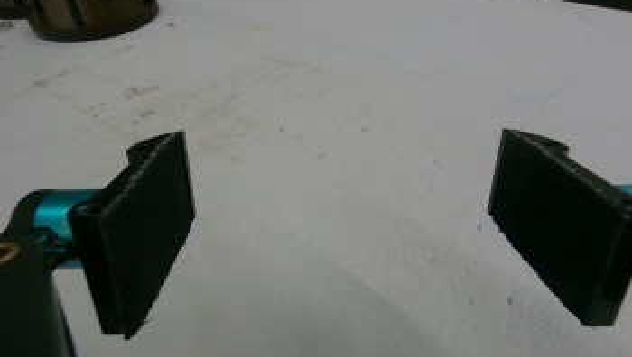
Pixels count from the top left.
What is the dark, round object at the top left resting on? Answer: The dark, round object is on a white surface with some marks on it.
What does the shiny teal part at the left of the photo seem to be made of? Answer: Coloured metal
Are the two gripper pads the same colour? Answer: Yes, both gripper pads are black.
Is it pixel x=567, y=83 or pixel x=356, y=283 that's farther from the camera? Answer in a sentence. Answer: Ranking pixel x=567, y=83 and pixel x=356, y=283 by depth, the farther comes out as pixel x=567, y=83.
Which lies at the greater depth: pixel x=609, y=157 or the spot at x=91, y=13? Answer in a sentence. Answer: Ranking pixel x=609, y=157 and the spot at x=91, y=13 by depth, the farther comes out as the spot at x=91, y=13.
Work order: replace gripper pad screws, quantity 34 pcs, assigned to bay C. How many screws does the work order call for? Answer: 34 pcs
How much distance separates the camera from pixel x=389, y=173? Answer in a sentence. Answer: Pixel x=389, y=173 lies at roughly 182 mm from the camera.
